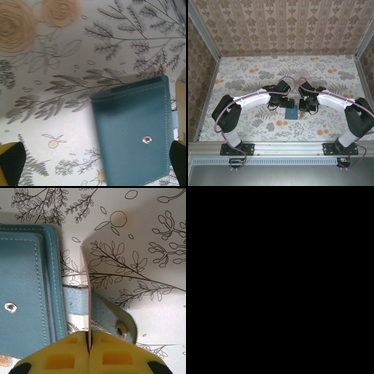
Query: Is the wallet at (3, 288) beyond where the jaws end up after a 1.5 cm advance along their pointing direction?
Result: Yes
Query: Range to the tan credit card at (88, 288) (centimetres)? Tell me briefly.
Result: It's 11.8 cm away.
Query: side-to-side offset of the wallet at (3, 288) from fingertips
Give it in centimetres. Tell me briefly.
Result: I'd say 5.6 cm left.
